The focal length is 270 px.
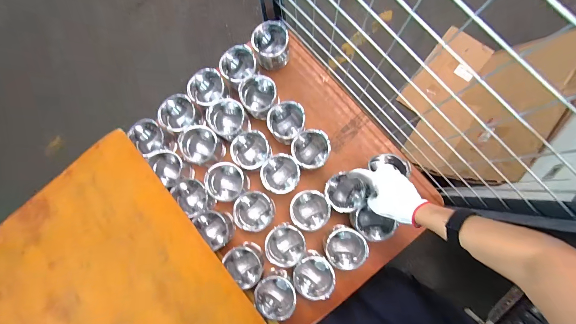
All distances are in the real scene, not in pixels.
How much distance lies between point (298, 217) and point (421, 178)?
12.85 inches

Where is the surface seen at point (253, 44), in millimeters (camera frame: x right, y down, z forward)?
(-85, -290, 656)

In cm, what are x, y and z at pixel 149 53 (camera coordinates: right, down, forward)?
(-90.2, -70.7, 173.4)

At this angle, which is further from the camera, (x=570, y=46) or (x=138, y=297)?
(x=570, y=46)

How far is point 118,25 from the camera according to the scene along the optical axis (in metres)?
1.63

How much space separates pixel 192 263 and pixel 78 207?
319mm

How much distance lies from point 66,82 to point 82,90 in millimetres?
100

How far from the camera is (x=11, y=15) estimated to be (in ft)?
4.21

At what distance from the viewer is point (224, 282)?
57.1 centimetres

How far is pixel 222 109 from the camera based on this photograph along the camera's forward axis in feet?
2.24

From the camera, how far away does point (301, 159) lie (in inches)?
26.80

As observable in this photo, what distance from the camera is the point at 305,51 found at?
2.347ft

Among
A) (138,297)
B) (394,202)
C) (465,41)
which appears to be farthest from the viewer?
(465,41)

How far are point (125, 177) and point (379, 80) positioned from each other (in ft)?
1.97

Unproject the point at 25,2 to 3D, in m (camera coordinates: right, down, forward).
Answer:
(-1.285, -0.782, 1.304)

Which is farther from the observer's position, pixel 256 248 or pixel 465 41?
pixel 465 41

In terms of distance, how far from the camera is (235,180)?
2.233ft

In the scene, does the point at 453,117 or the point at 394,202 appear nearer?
the point at 394,202

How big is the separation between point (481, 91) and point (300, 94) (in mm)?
918

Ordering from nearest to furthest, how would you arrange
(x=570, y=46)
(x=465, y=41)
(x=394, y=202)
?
(x=394, y=202) → (x=570, y=46) → (x=465, y=41)

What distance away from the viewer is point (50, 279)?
61.3 centimetres

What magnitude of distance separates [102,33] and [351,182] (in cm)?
171.0

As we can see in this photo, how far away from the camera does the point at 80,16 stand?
4.865 feet
